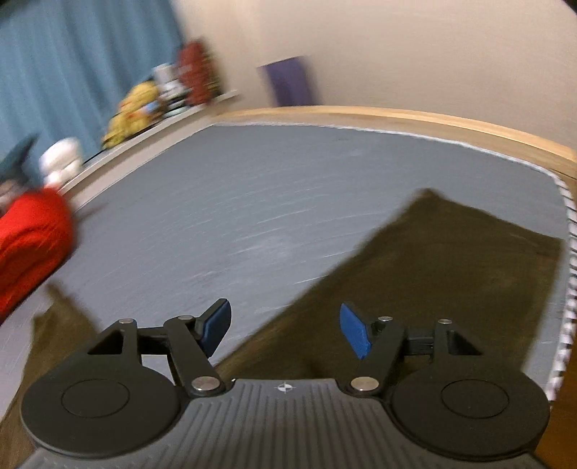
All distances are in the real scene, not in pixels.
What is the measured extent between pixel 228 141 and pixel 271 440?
1058 millimetres

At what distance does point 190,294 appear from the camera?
0.373 metres

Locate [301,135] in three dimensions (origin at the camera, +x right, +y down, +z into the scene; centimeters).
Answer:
(3.7, -33.8, 77.7)

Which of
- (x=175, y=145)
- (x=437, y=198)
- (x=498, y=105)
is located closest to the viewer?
(x=437, y=198)

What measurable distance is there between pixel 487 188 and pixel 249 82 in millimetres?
1459

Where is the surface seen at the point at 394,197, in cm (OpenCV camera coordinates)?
(16.9, -7.7, 40.8)

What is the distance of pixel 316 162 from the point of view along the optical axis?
59.0 centimetres

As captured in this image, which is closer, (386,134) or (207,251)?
(207,251)

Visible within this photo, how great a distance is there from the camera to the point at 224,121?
1.270 m

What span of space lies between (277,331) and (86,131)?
6.609ft

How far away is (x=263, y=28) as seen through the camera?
1.113m

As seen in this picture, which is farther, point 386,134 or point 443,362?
point 386,134

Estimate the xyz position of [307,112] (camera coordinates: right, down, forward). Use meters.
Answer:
(0.060, -0.441, 0.819)

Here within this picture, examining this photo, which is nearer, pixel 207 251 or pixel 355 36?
pixel 207 251

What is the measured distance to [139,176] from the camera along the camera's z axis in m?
1.050

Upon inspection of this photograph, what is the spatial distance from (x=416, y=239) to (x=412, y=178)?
0.172 m

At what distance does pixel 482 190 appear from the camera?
355 millimetres

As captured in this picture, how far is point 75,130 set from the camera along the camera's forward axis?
4.358 feet

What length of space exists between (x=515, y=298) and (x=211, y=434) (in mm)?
302

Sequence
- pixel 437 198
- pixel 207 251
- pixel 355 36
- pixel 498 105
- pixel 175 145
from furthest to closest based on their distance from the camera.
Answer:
pixel 175 145
pixel 355 36
pixel 498 105
pixel 207 251
pixel 437 198

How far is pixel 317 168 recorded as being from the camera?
0.563 meters

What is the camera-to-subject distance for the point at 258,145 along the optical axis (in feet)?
2.670

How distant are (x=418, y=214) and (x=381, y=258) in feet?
0.340
